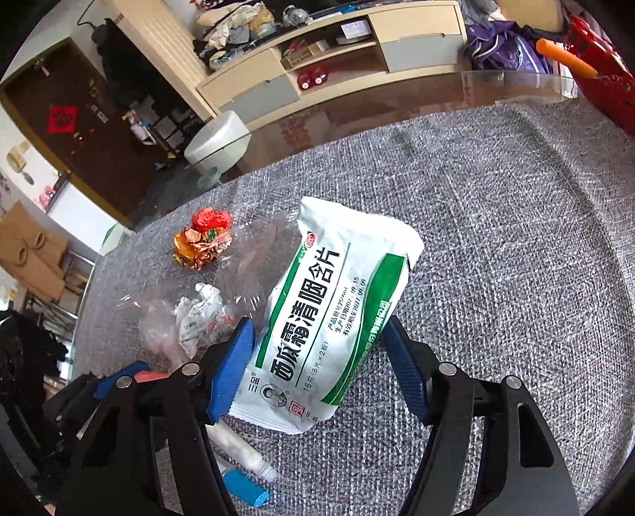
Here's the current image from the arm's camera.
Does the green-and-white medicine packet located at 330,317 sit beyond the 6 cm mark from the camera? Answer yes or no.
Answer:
Yes
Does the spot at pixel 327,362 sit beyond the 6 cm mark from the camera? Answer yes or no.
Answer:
Yes
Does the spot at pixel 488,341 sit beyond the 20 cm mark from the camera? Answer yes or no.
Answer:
No
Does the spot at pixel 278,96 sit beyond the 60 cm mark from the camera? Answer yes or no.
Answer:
Yes
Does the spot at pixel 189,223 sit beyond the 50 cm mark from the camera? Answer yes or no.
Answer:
No
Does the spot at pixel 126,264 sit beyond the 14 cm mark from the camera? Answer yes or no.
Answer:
Yes
